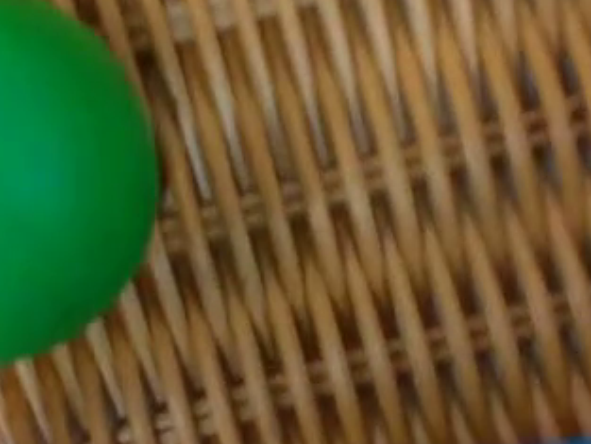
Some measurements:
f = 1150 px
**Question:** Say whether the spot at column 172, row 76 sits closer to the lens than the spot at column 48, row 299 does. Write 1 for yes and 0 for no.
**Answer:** 0

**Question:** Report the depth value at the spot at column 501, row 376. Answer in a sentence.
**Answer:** The spot at column 501, row 376 is at a depth of 14.8 centimetres.

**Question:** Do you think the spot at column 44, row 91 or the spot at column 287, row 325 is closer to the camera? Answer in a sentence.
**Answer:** Between the spot at column 44, row 91 and the spot at column 287, row 325, the one closer to the camera is the spot at column 44, row 91.

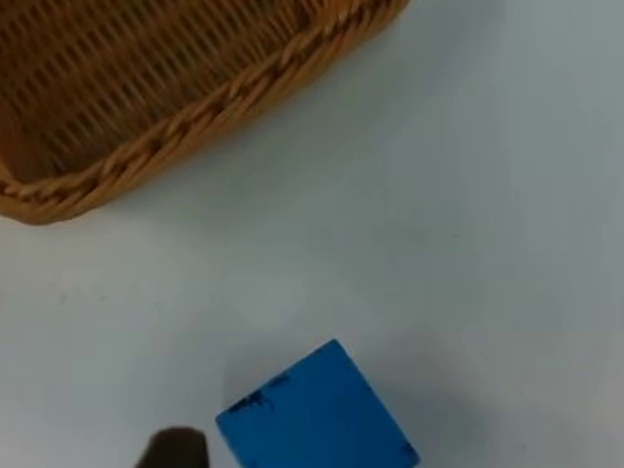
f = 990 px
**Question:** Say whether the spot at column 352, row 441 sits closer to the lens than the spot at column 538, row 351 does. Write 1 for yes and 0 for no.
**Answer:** 1

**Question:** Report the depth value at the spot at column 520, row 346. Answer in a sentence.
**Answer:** The spot at column 520, row 346 is at a depth of 39.1 centimetres.

